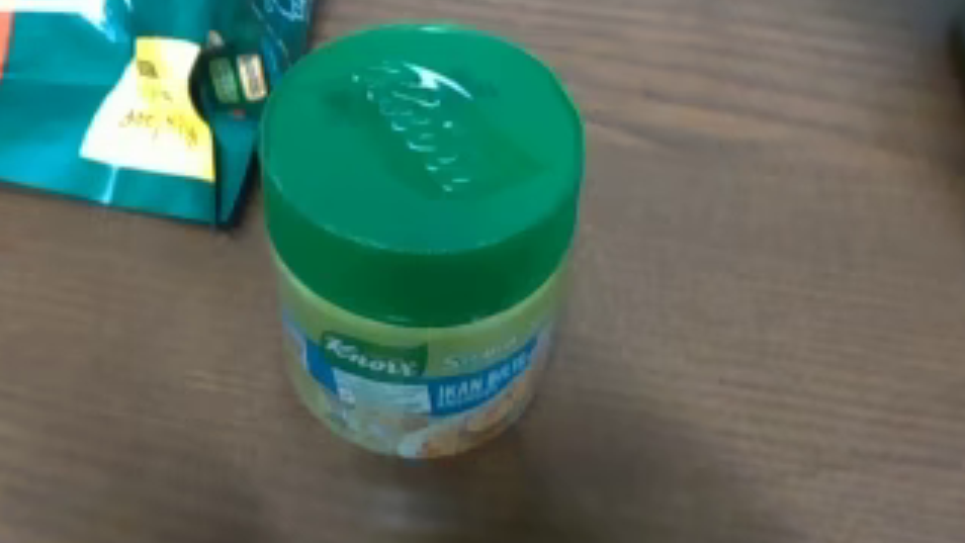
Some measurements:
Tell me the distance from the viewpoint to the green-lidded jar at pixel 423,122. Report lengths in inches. The depth is 7.9 inches.
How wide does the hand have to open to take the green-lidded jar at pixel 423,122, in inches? Maybe 2.4 inches.
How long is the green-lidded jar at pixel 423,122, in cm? Around 9.9 centimeters long.
